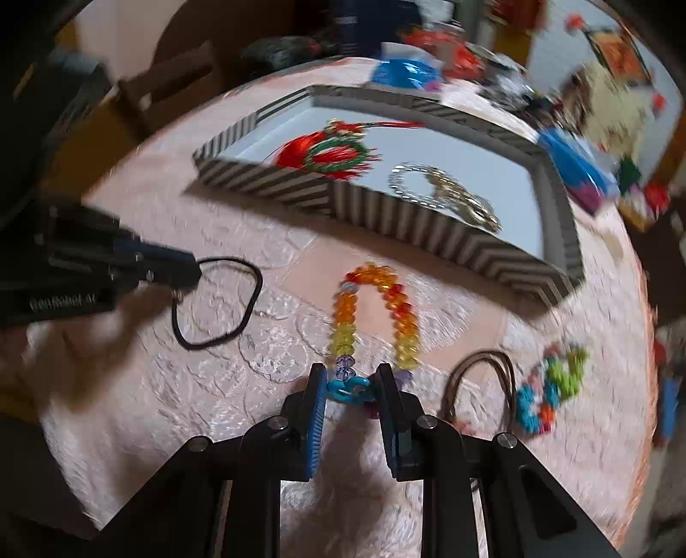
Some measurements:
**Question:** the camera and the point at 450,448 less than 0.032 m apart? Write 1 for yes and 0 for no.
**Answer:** 0

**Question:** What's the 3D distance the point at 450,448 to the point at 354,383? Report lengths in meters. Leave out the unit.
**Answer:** 0.063

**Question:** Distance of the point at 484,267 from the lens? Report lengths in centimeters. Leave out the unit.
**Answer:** 15.1

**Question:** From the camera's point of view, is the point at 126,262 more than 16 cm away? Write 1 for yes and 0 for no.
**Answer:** 0

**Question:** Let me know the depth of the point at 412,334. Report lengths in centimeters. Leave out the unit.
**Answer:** 14.0

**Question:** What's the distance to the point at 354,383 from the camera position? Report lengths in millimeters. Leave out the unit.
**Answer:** 121

